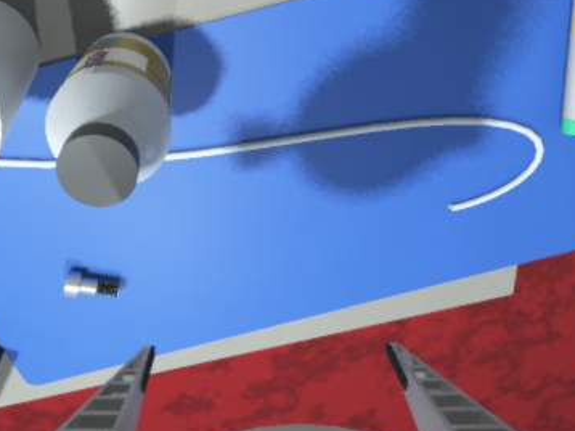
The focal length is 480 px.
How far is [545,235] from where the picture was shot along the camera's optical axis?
0.41 meters

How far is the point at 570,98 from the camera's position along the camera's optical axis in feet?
1.11

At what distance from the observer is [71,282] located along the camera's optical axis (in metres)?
0.33

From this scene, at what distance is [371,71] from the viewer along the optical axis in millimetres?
311

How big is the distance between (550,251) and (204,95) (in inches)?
12.46

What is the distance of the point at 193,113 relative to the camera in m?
0.30

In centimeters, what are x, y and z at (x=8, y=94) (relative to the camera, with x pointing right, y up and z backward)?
(-11.5, 5.0, -18.6)

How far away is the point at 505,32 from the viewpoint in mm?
317

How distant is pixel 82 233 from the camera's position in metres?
0.33

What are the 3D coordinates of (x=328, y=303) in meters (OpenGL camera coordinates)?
(0.032, -0.073, -0.408)

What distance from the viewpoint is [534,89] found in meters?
0.34

